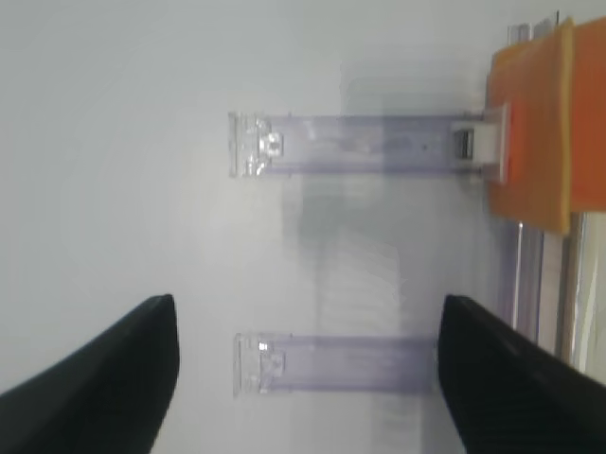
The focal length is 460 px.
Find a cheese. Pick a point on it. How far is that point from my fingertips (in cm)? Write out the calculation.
Where the fingertips would meet: at (307, 312), depth: about 12.1 cm
Cheese: at (535, 124), depth: about 20.8 cm
Forward = object depth - fingertip depth = 20.8 - 12.1 = 8.7 cm
Right of the fingertips: about 10.2 cm
Down from the fingertips: about -6.4 cm
Total distance = sqrt(forward^2 + right^2 + down^2) = sqrt(8.7^2 + 10.2^2 + (-6.4)^2) = 14.9 cm
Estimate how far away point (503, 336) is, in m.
0.093
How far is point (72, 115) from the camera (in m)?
0.295
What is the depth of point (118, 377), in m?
0.087
